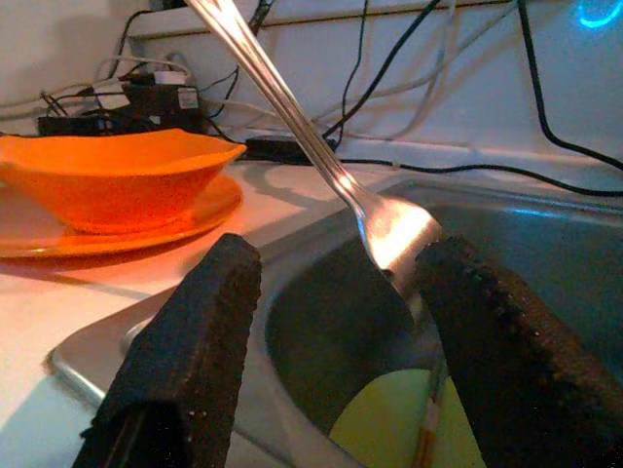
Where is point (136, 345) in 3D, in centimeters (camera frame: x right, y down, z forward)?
(-2.9, 1.9, 6.4)

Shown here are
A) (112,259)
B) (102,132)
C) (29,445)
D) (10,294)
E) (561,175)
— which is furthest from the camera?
(102,132)

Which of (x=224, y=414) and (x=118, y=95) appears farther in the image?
(x=118, y=95)

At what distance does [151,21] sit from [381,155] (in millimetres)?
532

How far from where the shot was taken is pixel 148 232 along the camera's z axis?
0.292 metres

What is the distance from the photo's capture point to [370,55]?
0.522m

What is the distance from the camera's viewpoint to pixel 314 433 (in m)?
0.126

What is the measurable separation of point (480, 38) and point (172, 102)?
48.2 cm

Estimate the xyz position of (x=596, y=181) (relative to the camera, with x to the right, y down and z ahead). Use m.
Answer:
(0.322, -0.053, 0.437)

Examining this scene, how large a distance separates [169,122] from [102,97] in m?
0.123

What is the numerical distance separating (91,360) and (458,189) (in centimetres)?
40.2

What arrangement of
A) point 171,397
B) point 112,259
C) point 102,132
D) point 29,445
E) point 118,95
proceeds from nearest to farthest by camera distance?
point 171,397
point 29,445
point 112,259
point 102,132
point 118,95

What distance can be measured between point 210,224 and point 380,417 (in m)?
0.221

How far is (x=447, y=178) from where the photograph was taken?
49.1cm

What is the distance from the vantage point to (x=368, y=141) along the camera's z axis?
1.896 feet

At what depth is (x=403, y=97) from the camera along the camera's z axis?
53.6cm

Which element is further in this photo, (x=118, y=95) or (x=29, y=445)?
(x=118, y=95)

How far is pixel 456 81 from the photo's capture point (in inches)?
19.29

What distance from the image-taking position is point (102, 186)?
24.9 cm

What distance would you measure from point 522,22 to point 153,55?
0.696 metres

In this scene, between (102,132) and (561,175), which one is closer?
(561,175)

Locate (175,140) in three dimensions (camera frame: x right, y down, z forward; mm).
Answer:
(-139, -91, 403)

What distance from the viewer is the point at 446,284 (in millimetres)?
87
